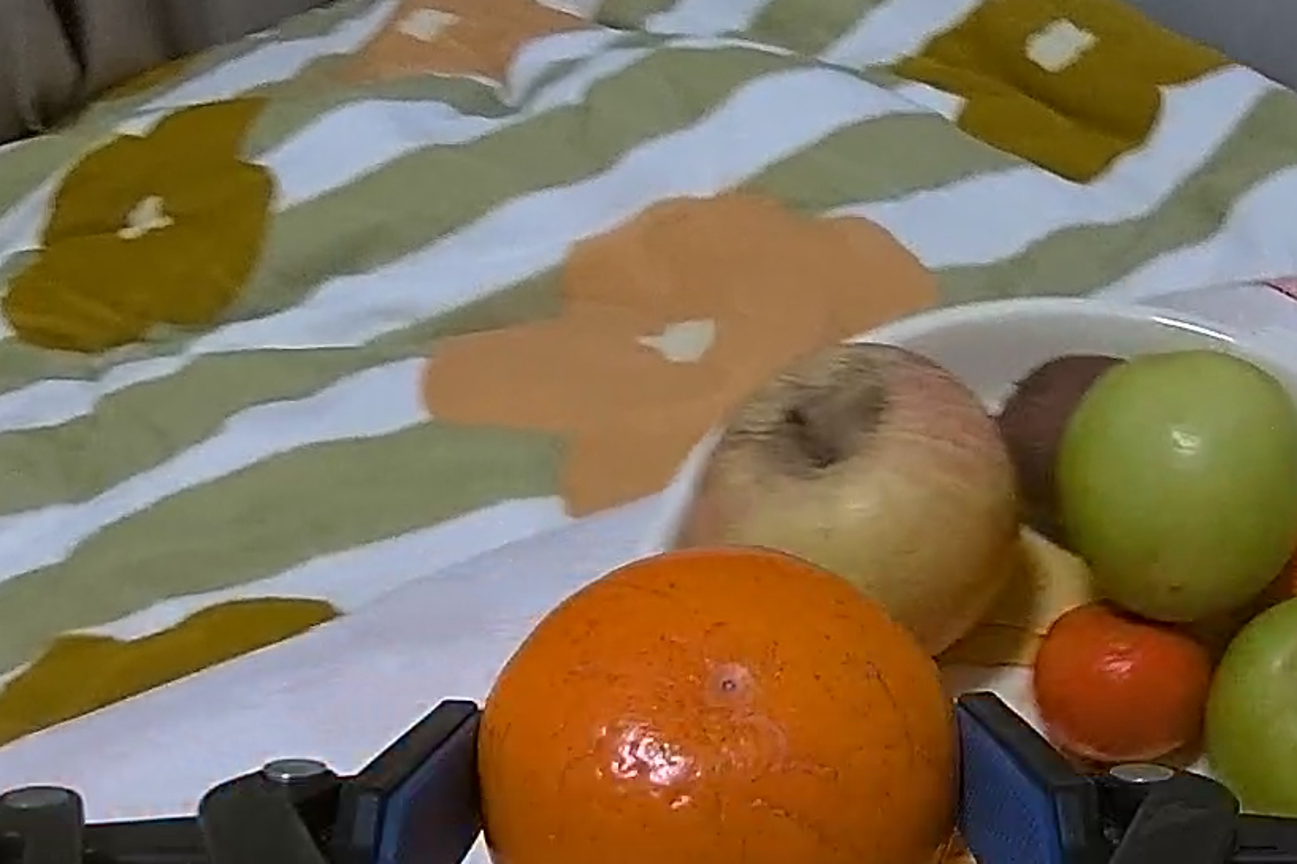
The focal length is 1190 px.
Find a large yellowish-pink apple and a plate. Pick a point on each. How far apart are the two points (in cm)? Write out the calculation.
Large yellowish-pink apple: pixel (855, 504), depth ≈ 24.0 cm
Plate: pixel (1034, 346), depth ≈ 31.8 cm
Gap in the image plane ≈ 7.1 cm
Depth gap = 31.8 − 24.0 = 7.8 cm
Straight-line distance = √(gap in the image plane² + depth gap²) = √(7.1² + 7.8²) = 10.5 cm
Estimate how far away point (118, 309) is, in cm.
78.9
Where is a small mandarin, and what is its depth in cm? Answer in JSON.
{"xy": [1124, 682], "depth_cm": 23.1}
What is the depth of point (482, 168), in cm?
76.7
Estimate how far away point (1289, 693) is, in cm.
20.5
